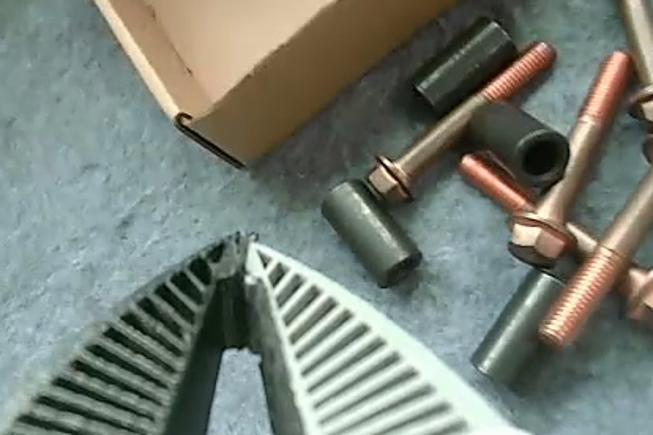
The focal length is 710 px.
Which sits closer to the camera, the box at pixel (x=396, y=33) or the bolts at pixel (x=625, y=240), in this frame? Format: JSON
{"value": "bolts"}
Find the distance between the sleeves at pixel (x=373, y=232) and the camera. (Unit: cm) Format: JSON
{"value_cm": 22.9}
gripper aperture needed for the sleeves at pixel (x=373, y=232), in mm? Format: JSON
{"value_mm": 17}
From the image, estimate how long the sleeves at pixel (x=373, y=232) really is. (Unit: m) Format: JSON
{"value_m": 0.035}
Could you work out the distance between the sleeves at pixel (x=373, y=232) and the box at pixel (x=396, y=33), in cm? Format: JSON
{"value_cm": 7.4}
